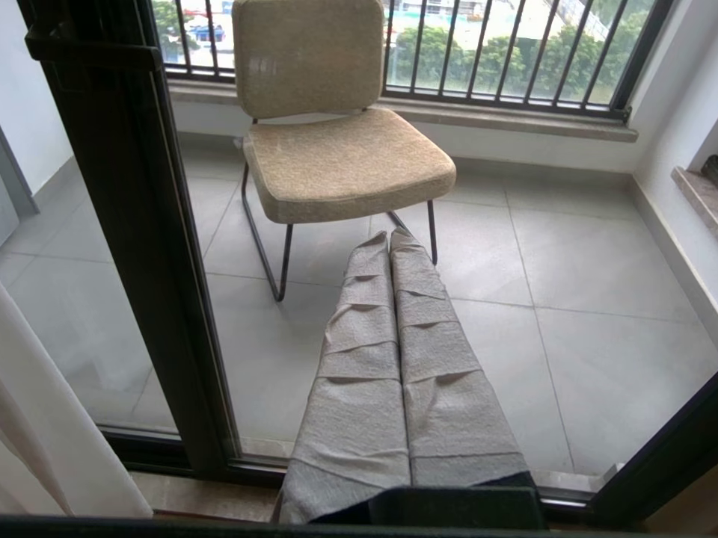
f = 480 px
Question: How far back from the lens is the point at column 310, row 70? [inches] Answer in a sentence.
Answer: The point at column 310, row 70 lies at roughly 64.1 in from the camera.

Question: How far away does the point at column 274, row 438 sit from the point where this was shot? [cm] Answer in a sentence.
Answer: The estimated depth of the point at column 274, row 438 from the camera is 122.4 cm.

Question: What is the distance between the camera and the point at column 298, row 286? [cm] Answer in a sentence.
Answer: The point at column 298, row 286 sits 161.7 cm from the camera.

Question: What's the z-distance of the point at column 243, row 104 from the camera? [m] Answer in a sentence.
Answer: From the viewpoint of this photo, the point at column 243, row 104 is 1.621 m away.

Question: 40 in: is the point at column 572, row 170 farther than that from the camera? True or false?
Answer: True.

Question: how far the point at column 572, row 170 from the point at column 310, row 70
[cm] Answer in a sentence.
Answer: A straight line from the point at column 572, row 170 to the point at column 310, row 70 would be 127.4 cm long.

